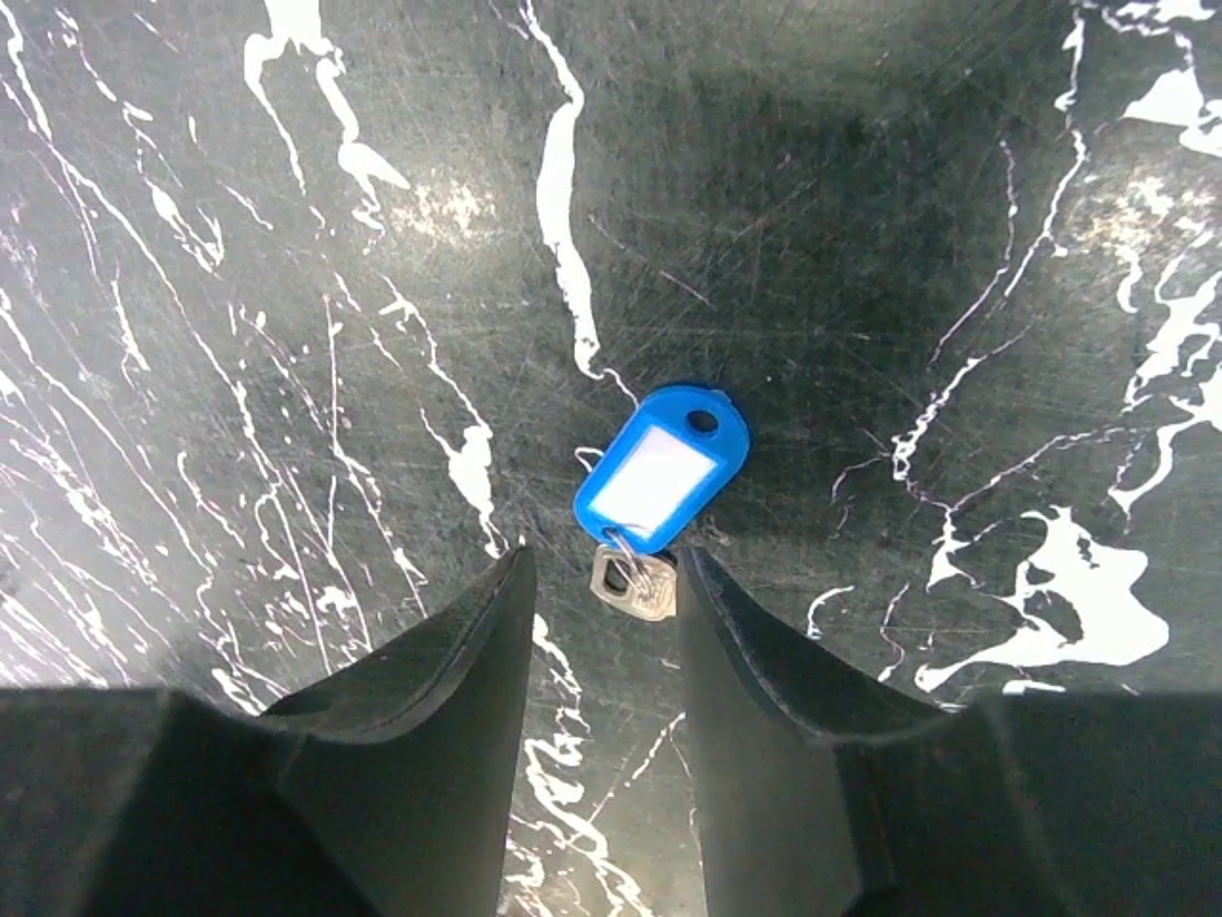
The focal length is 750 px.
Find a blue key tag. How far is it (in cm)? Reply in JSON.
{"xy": [684, 440], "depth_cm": 13.8}
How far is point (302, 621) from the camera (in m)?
0.266
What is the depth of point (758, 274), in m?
0.115
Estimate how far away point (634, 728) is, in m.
0.223
